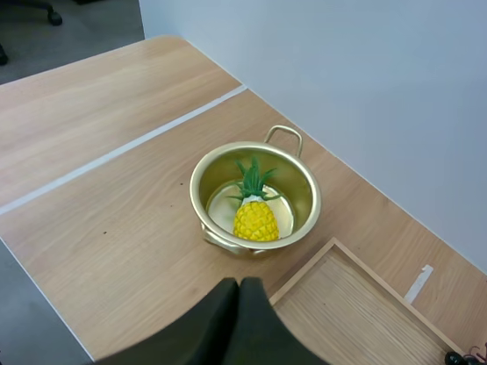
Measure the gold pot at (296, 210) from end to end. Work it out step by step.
Physical size ≈ 16.1 cm
Edge pixels: (197, 214), (313, 174)
Size in pixels = √((313 − 197)² + (214 − 174)²) = 123 px
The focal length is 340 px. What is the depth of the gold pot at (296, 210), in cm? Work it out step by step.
Depth = focal length × physical size / size in pixels = 340 × 16.1 / 123 = 44.5 cm
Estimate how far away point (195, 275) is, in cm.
42.0
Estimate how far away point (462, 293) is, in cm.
48.3
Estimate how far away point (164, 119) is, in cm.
56.0
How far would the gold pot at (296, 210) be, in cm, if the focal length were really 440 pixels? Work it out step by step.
Depth = focal length × physical size / size in pixels = 440 × 16.1 / 123 = 57.6 cm
